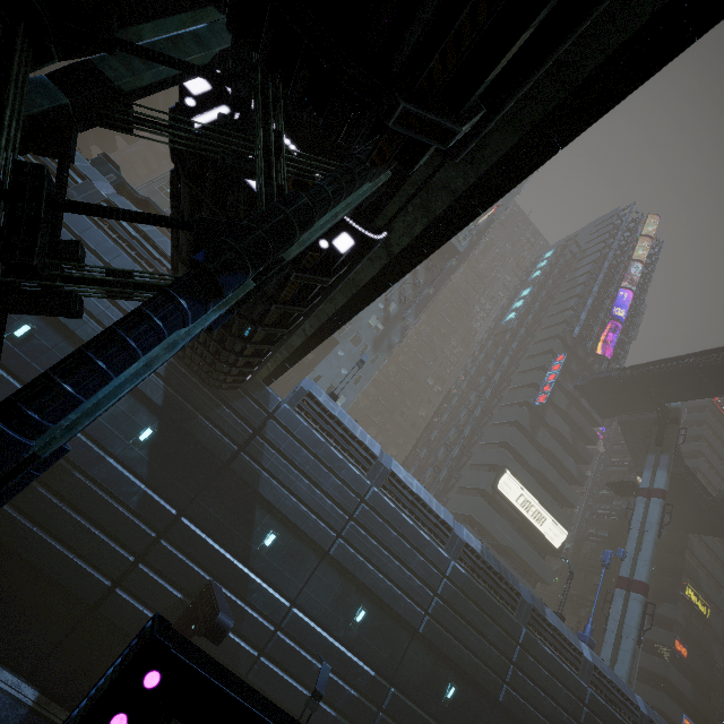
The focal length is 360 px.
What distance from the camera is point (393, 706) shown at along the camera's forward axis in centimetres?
1574

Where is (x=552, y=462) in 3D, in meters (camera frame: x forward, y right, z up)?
(42.28, 22.26, -11.69)

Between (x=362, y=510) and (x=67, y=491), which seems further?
(x=362, y=510)

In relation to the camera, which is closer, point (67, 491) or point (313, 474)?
point (67, 491)

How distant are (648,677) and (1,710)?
55998 millimetres

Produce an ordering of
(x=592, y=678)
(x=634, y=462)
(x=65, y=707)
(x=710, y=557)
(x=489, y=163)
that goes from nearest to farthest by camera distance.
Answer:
(x=489, y=163) < (x=65, y=707) < (x=592, y=678) < (x=634, y=462) < (x=710, y=557)

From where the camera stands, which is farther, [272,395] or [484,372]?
[484,372]

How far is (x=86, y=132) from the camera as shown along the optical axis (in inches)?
1452

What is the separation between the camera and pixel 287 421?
16672mm

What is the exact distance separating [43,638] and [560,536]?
41.4m

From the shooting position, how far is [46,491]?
1244 centimetres

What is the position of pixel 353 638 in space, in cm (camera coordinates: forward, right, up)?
(1588, -37, -1214)

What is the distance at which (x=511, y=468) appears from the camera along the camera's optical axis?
37656 millimetres

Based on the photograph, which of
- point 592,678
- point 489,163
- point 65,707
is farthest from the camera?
point 592,678

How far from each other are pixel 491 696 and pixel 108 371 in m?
24.1

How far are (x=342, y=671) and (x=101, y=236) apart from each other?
20.7m

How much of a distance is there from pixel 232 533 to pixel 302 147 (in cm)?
1430

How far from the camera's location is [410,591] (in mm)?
17344

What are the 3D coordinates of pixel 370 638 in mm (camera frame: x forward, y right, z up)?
(16203, 380, -12380)

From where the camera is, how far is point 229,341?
9.63 meters

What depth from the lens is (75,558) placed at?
40.4ft

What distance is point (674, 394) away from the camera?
37500mm

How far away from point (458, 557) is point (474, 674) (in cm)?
517
